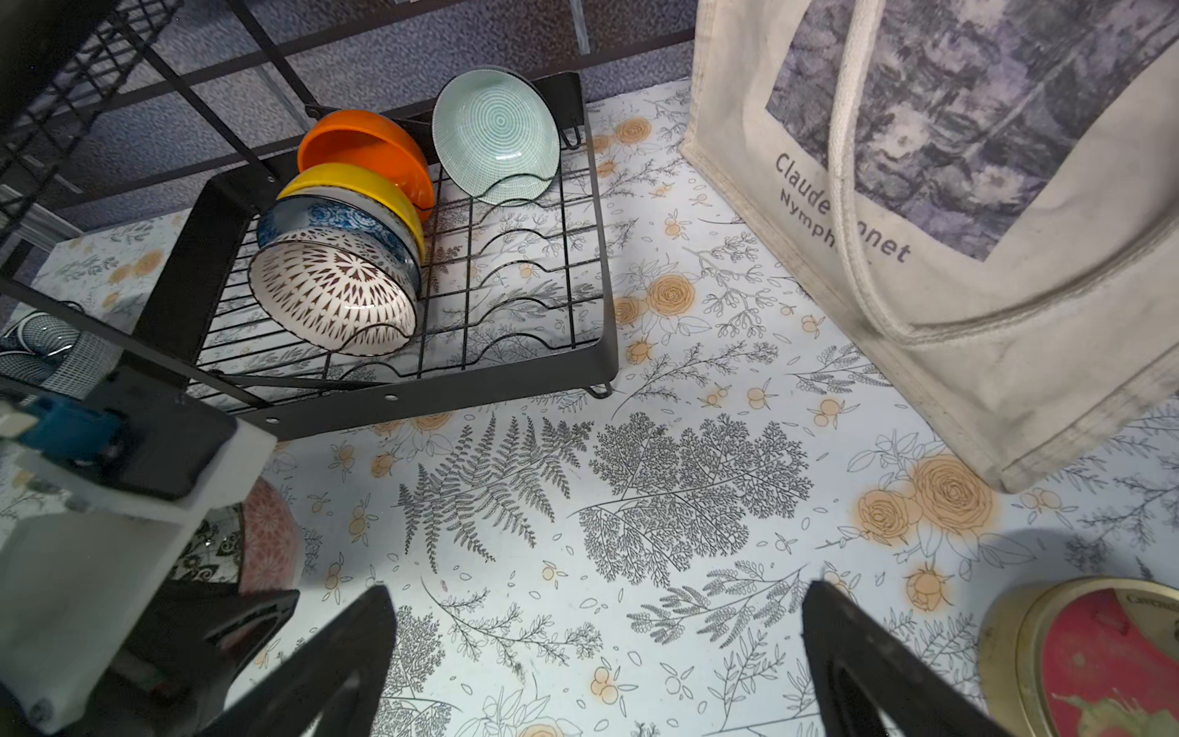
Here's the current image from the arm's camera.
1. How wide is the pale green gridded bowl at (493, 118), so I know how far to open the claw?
11.1 cm
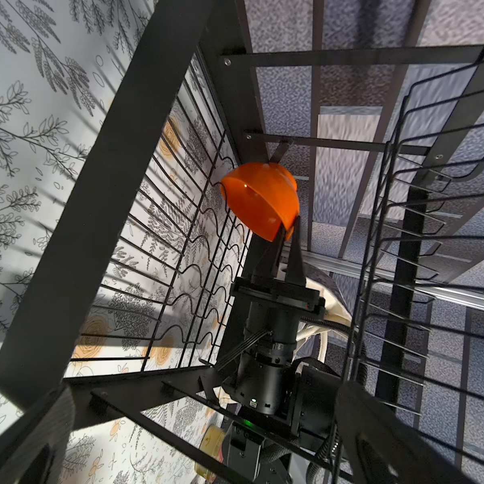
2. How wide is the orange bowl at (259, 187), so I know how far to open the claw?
8.7 cm
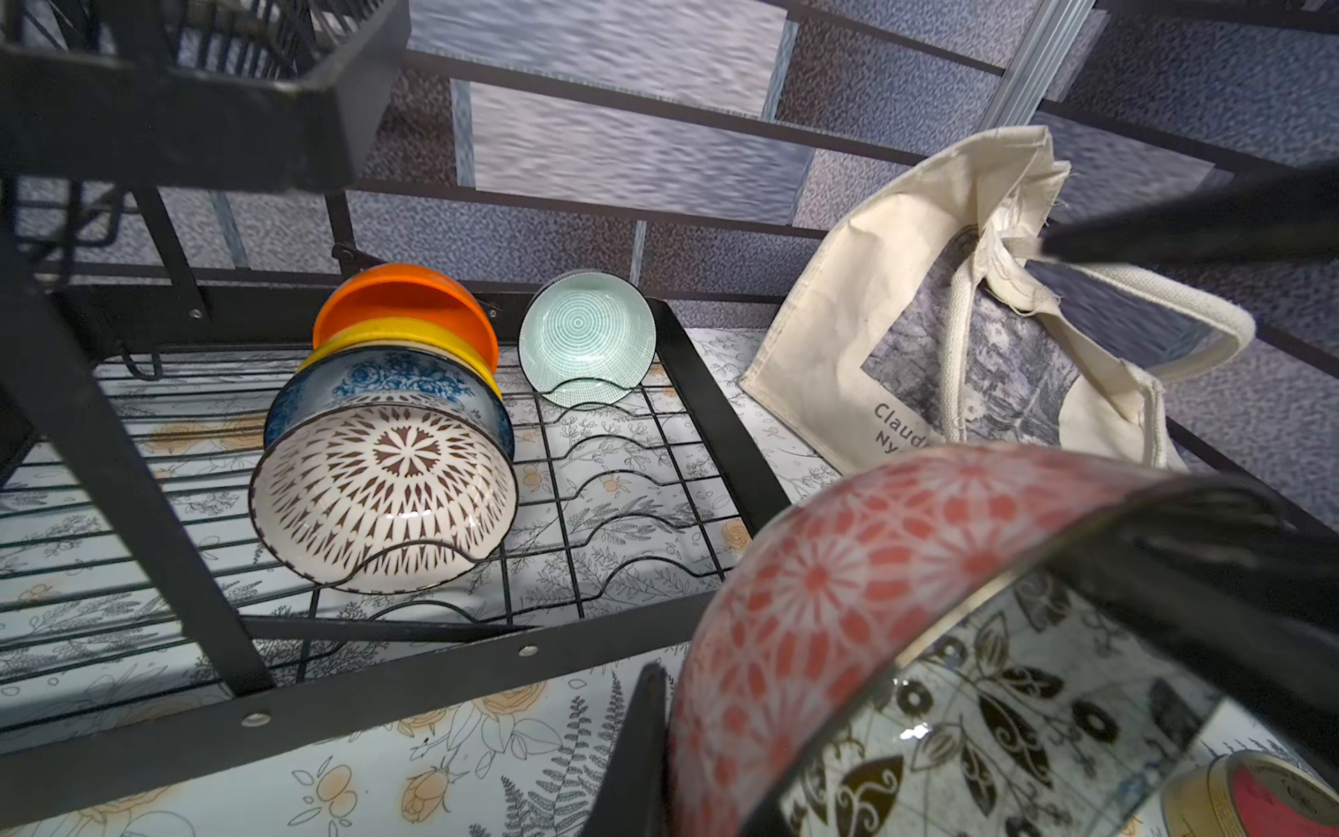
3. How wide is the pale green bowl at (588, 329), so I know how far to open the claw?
10.9 cm
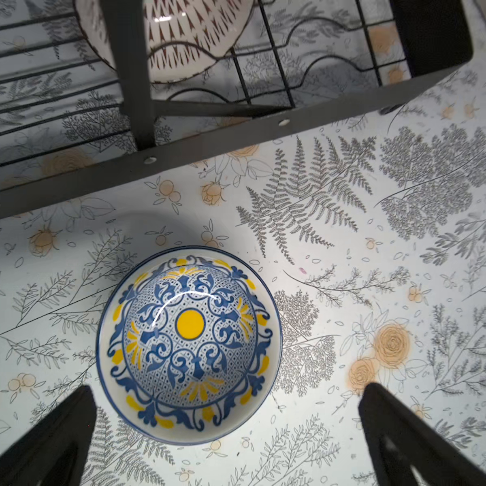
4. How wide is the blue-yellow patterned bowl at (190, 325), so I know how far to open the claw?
12.1 cm
